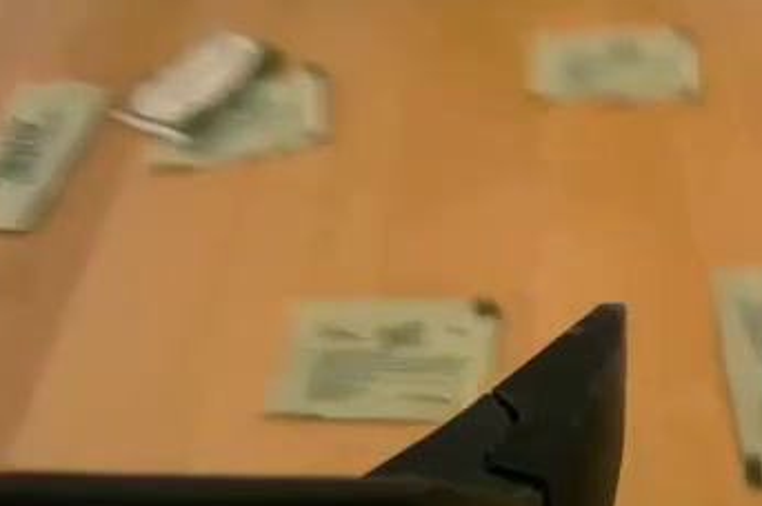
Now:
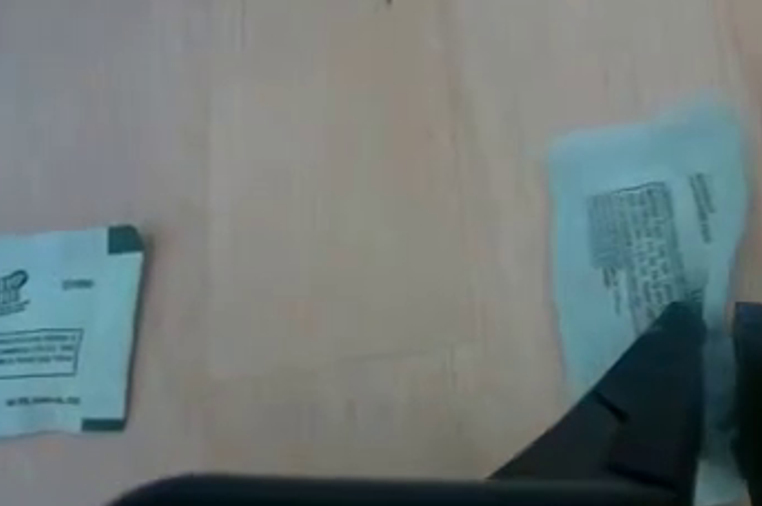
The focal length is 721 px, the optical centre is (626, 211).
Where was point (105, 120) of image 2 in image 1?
[473, 242]
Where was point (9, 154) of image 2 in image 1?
[411, 255]
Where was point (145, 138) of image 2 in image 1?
[499, 254]
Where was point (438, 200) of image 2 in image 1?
[689, 298]
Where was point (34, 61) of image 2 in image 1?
[427, 206]
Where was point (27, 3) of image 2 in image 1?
[424, 175]
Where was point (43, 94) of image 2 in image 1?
[433, 224]
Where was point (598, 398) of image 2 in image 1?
on the gripper
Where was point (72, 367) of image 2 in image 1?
[451, 379]
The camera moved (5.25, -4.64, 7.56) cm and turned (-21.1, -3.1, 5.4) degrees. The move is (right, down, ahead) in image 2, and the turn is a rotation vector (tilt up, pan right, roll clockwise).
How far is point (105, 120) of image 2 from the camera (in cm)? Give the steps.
Match in image 1: (473, 242)
Lens distortion: small
Without the rotation = (473, 242) rotated by (21.1, 3.1, -5.4) degrees = (498, -17)
Parallax in x = 498 - 105 = 393 px
Pixels from centre = 498 - 626 = -128 px
Depth = (focal length * move right - pixels from centre * move ahead) / parallax = (721 * 5.25 - (-128) * 7.56) / 393 = (3785.25 - (-967.68)) / 393 = 4752.93 / 393 = 12.1 cm
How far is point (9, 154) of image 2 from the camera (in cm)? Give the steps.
Match in image 1: (411, 255)
Lens distortion: too large to triangulate
Depth by eye ≈ 12.0 cm
